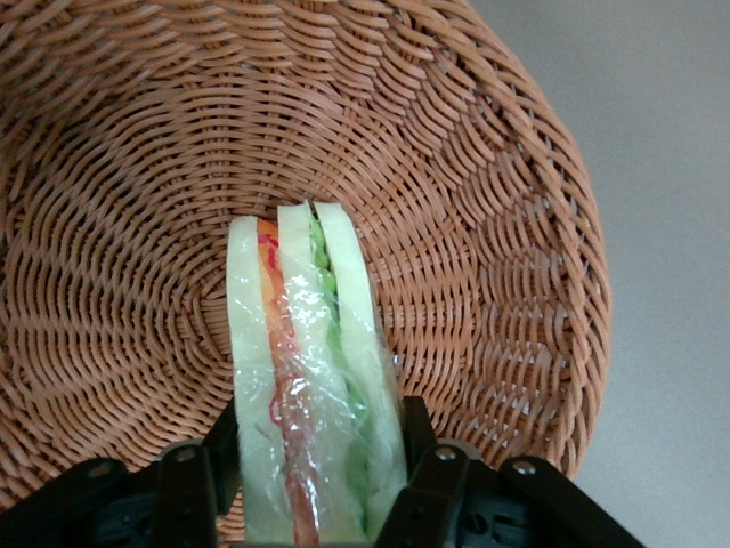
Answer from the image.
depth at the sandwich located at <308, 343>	14.2 cm
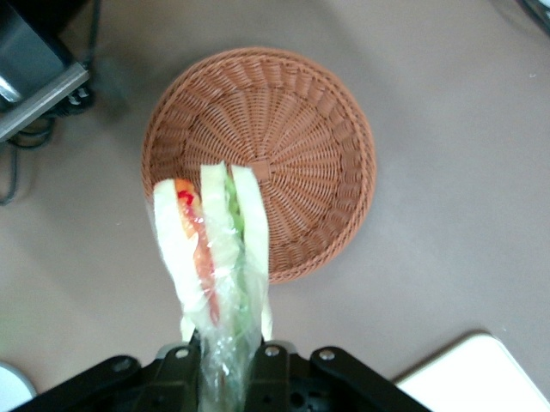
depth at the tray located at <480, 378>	50.7 cm
